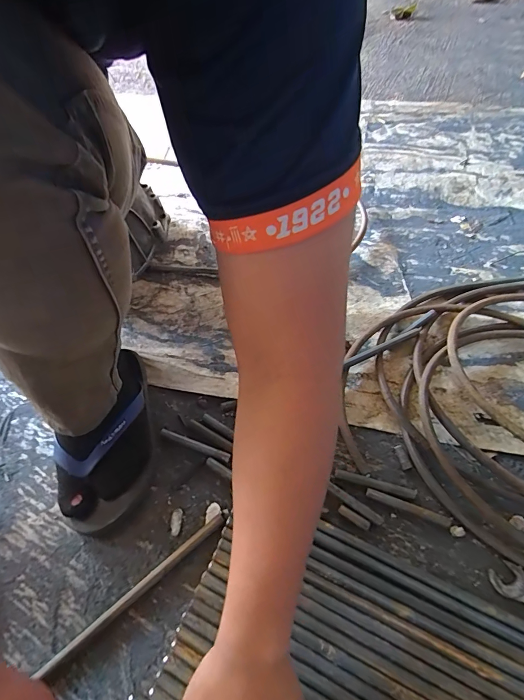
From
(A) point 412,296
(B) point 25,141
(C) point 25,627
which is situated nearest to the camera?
(B) point 25,141

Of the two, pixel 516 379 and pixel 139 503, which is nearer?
pixel 139 503

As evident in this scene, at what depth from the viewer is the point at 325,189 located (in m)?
0.185

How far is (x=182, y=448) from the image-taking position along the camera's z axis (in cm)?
46.6

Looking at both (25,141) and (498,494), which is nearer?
(25,141)

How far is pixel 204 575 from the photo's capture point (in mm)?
374

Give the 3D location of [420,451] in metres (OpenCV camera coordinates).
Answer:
(0.193, 0.123, 0.436)

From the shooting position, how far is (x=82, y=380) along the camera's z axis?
1.098ft

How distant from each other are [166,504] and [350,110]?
0.422 m

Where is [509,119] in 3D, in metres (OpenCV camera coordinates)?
(0.646, -0.601, 0.935)

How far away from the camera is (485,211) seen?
0.748 meters

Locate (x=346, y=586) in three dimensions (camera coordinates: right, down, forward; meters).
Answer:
(0.084, 0.235, 0.358)

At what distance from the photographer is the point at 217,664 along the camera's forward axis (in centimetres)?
27.2

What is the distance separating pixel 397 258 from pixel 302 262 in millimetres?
511

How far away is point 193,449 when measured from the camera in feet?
1.524

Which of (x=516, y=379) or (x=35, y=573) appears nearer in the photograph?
(x=35, y=573)

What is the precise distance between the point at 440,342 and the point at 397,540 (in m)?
0.272

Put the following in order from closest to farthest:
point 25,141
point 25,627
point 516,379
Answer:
point 25,141
point 25,627
point 516,379

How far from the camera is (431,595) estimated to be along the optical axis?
0.349 m

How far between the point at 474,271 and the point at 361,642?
57.0cm

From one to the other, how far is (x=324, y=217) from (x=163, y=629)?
0.405 metres

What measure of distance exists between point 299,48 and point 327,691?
18.02 inches

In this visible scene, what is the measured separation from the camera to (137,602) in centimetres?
37.0
